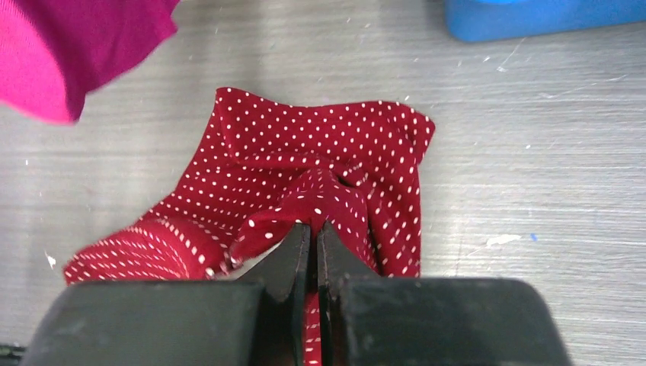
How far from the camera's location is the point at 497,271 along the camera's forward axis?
0.31m

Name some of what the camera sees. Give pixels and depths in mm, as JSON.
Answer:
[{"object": "skirt", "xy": [320, 152], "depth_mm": 327}]

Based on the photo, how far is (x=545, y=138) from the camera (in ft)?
1.02

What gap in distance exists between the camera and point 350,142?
12.62 inches

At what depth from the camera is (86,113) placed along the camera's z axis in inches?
15.60

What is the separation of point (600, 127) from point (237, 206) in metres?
0.35

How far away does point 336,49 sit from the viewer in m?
0.35

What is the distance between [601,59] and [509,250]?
20.1cm

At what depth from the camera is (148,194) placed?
37.3 centimetres

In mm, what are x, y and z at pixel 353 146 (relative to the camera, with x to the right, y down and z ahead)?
(34, -40, 319)

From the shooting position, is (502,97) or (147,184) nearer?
(502,97)

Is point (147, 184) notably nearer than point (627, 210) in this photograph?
No

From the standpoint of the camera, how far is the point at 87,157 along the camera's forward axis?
0.39 meters

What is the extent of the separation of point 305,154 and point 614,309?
0.31m

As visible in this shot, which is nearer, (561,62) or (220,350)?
(220,350)

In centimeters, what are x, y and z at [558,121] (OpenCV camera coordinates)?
(22.8, -6.2, 31.0)

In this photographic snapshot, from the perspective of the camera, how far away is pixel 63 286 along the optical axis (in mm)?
380

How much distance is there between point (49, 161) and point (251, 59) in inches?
10.95
